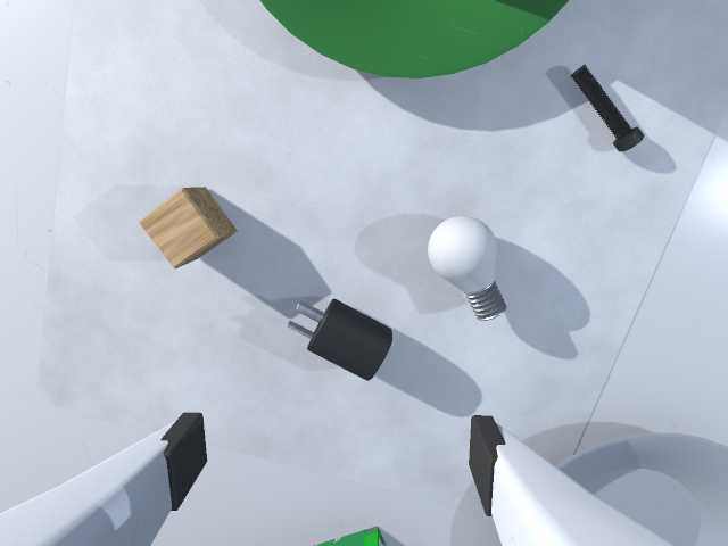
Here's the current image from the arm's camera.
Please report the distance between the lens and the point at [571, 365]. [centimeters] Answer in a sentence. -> The z-distance from the camera to the point at [571, 365] is 23.8 cm.
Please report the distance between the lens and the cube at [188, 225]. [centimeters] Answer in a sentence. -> The z-distance from the camera to the cube at [188, 225] is 19.8 cm.
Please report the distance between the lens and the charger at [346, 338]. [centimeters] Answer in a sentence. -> The z-distance from the camera to the charger at [346, 338] is 20.7 cm.
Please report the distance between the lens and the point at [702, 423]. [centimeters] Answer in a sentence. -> The z-distance from the camera to the point at [702, 423] is 24.4 cm.
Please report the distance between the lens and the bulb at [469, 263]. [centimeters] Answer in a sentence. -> The z-distance from the camera to the bulb at [469, 263] is 19.2 cm.
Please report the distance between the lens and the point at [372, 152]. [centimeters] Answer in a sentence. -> The z-distance from the camera to the point at [372, 152] is 21.5 cm.
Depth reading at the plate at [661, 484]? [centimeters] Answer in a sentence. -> The plate at [661, 484] has a depth from the camera of 24.9 cm.
